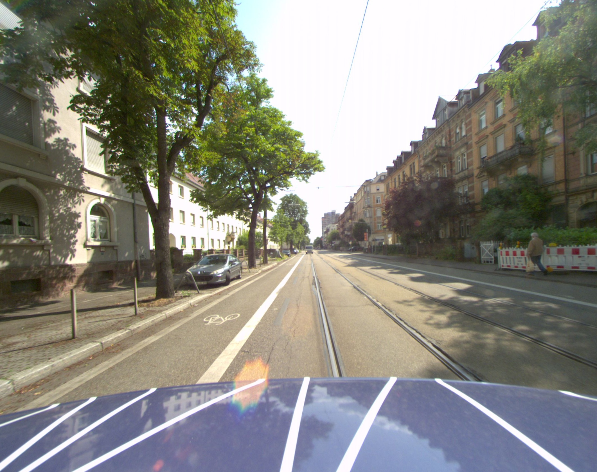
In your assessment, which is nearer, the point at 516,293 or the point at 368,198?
the point at 516,293

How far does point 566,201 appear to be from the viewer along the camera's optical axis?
16632 millimetres

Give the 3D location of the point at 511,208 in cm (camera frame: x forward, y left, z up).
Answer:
(2101, -1793, 224)

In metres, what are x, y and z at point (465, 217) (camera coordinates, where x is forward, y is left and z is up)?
(27.78, -18.59, 2.04)

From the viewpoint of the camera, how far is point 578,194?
1579 cm

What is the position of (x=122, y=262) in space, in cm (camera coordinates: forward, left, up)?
(1223, 817, -127)

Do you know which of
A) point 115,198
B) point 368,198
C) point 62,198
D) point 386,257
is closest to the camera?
point 62,198

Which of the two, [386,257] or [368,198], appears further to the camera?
[368,198]

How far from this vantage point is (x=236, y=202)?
782 inches

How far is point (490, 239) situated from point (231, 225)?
40.3m

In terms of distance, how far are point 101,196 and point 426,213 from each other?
23.3m

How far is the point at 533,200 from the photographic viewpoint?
58.0 ft

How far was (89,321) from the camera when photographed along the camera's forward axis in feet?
21.1

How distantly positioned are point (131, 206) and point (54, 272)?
4.97 meters

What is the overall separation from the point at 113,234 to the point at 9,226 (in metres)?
3.03

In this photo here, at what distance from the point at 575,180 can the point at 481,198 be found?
29.7ft

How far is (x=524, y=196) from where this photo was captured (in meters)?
18.1

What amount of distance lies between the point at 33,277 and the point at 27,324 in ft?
9.10

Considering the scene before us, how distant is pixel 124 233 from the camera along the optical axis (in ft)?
41.0

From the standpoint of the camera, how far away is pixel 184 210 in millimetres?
31057

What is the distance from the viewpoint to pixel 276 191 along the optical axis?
23267 millimetres

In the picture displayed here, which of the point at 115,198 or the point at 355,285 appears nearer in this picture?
the point at 355,285

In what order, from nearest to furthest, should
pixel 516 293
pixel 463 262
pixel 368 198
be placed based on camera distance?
1. pixel 516 293
2. pixel 463 262
3. pixel 368 198
